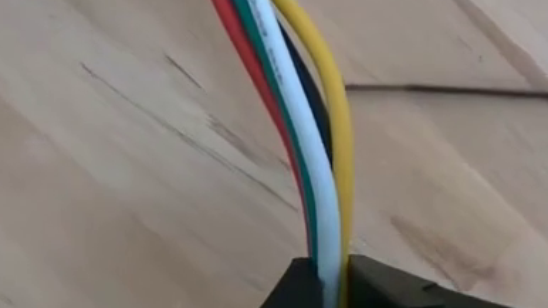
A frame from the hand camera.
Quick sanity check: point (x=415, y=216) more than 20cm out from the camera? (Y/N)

N

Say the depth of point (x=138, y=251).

14.3cm

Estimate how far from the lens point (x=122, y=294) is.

14.1cm

